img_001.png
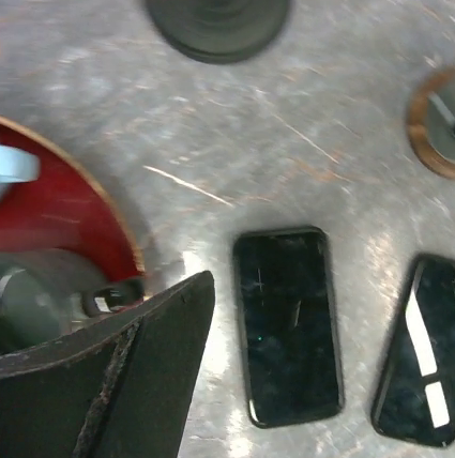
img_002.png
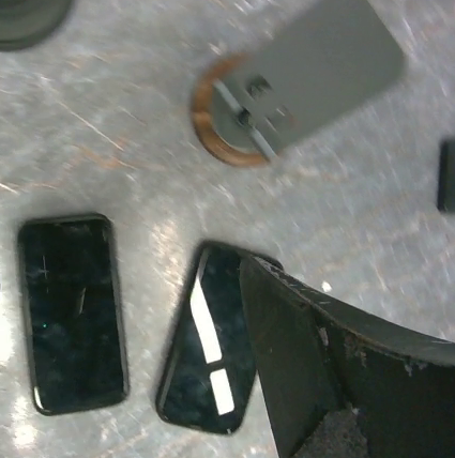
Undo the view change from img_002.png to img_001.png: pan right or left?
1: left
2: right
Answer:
2
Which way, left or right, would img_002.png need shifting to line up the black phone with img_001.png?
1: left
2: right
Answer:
2
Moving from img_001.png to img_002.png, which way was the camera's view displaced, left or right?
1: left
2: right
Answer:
2
